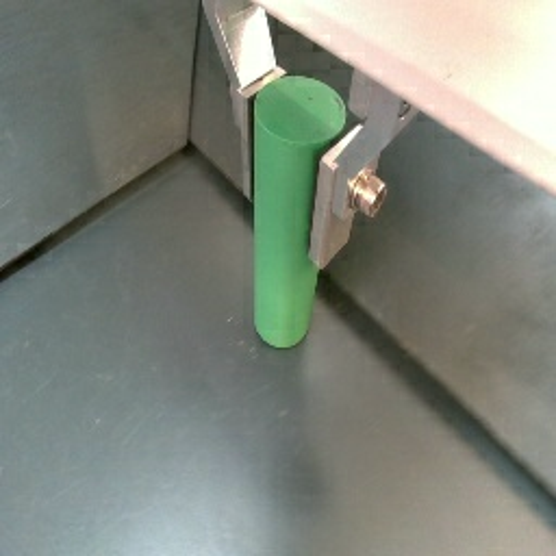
[request] What is the depth value of the spot at (x=46, y=326)?
[A] 0.673 meters
[B] 0.359 meters
[C] 0.192 meters
[D] 0.103 meters
[reply] C
[request] Estimate how far from the lens the spot at (x=533, y=342) is.
[A] 0.408 meters
[B] 0.093 meters
[C] 0.152 meters
[D] 0.249 meters
[reply] C
[request] Distance from camera to the spot at (x=274, y=233): does it exceed 0.3 meters?
[A] Yes
[B] No
[reply] B
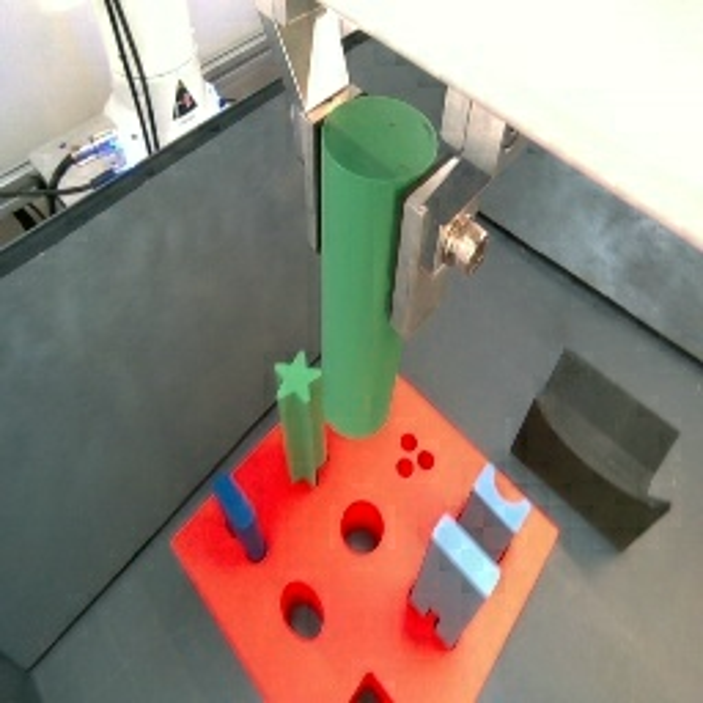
[request] What is the depth value of the spot at (x=459, y=632)?
[A] 0.290 meters
[B] 0.163 meters
[reply] A
[request] Estimate how far from the lens the spot at (x=267, y=64) is.
[A] 0.442 meters
[B] 1.437 meters
[C] 0.655 meters
[D] 0.970 meters
[reply] D
[request] Distance from camera to the spot at (x=130, y=567): does it exceed 0.2 meters?
[A] Yes
[B] No
[reply] A
